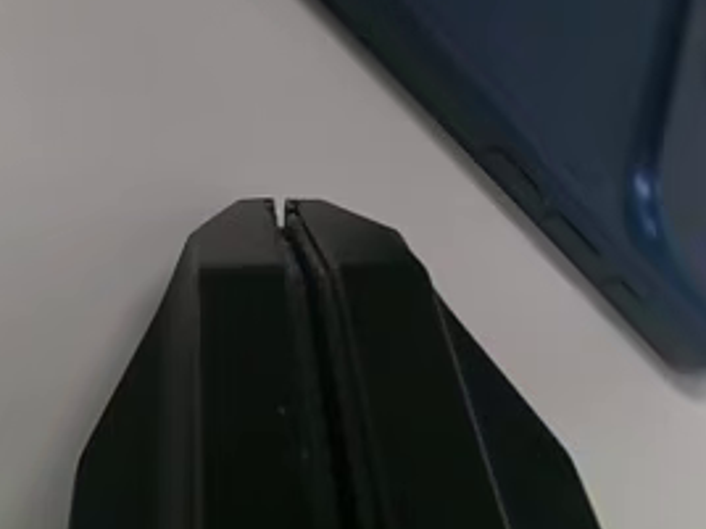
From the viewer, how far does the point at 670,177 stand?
0.513ft

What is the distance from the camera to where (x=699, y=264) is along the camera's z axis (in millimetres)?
156

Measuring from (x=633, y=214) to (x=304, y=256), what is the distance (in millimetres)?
81

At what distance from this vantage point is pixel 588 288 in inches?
6.15

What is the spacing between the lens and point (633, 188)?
143 mm

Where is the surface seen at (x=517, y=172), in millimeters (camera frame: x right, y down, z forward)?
(20, -12, 132)

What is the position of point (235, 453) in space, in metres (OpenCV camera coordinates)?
(-0.007, 0.011, 0.061)

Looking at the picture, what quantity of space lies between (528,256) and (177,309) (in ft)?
0.253

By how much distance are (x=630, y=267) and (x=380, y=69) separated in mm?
51

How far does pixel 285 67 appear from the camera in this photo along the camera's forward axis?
0.381 feet

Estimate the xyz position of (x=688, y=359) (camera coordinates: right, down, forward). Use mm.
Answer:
(50, 14, 167)

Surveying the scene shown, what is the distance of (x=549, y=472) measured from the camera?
6.9 centimetres

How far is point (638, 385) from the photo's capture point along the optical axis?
166mm

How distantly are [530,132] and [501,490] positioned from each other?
0.229 ft

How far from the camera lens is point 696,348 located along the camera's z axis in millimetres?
163

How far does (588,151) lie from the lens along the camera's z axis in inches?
5.34
